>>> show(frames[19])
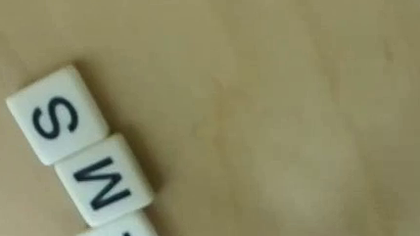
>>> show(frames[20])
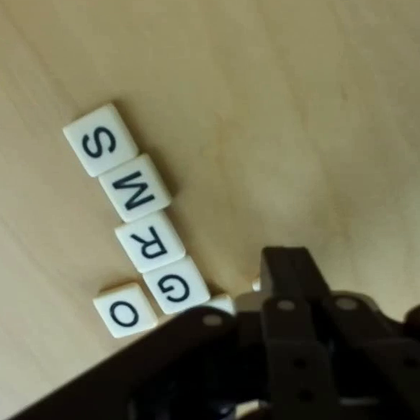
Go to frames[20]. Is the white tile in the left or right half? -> left
